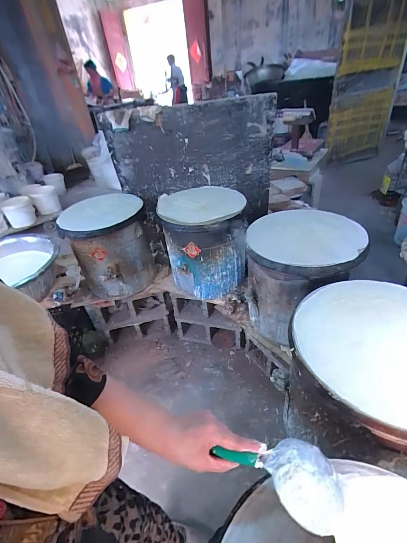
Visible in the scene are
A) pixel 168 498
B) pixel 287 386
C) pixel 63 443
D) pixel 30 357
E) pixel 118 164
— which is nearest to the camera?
pixel 63 443

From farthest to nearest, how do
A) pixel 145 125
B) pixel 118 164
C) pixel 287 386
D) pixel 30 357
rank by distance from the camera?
pixel 118 164
pixel 145 125
pixel 287 386
pixel 30 357

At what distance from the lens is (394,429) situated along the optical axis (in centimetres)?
47.0

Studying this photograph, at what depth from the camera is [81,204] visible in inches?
53.46

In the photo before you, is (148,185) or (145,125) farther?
(148,185)

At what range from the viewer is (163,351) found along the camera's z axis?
5.780 feet

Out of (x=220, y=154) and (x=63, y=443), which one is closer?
(x=63, y=443)

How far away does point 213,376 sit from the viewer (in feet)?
5.169

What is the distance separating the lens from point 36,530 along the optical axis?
0.211 metres

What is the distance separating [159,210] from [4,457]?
1102mm

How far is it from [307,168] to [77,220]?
2.044m

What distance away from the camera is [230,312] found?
1270 millimetres

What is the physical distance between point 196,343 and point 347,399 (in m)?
1.289

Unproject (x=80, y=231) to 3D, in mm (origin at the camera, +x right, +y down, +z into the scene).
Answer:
(-513, -166, 1187)

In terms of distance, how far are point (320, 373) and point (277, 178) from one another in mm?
2138

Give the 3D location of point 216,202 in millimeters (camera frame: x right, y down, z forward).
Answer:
(54, -298, 1227)

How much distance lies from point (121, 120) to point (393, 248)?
2.153 m

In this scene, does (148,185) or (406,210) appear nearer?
(148,185)

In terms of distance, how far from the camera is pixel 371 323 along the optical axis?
623 millimetres

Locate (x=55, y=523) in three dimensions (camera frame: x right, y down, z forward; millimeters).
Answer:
(-120, 205, 231)

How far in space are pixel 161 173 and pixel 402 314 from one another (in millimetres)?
1260

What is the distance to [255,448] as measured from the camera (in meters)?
0.403

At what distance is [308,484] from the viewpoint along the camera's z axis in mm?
359
